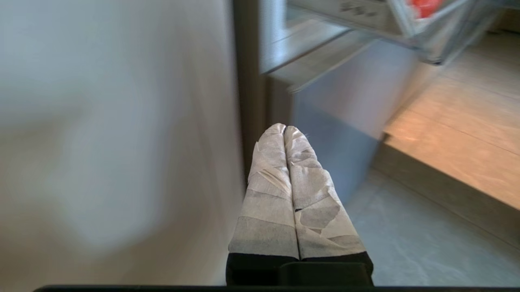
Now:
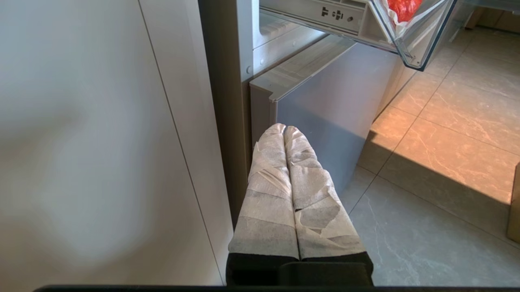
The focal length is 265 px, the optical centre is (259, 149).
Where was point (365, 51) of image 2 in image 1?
[383, 49]
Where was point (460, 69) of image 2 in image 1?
[481, 74]
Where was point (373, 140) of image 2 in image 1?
[386, 142]
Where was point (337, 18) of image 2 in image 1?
[357, 13]
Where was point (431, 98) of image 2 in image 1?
[449, 102]
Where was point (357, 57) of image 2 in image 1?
[375, 55]
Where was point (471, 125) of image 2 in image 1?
[491, 131]
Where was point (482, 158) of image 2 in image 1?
[500, 165]
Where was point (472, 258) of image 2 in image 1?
[485, 265]
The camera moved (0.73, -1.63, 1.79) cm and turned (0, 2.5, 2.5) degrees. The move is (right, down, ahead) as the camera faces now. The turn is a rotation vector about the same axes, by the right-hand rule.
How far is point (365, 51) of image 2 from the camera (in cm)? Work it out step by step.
Match in image 1: (383, 49)
Lens distortion: small
With the camera's turn undone = (383, 49) rotated by (0, -2.5, -2.5) degrees = (365, 46)
Parallax in y = 46 − 51 = -5 px, too small to triangulate
Depth by eye ≈ 50.8 cm
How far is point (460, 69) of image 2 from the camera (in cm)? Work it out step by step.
Match in image 1: (481, 74)
Lens distortion: small
With the camera's turn undone = (481, 74) rotated by (0, -2.5, -2.5) degrees = (459, 68)
Parallax in x = 459 − 460 = -1 px, too small to triangulate
Depth by eye ≈ 183.6 cm
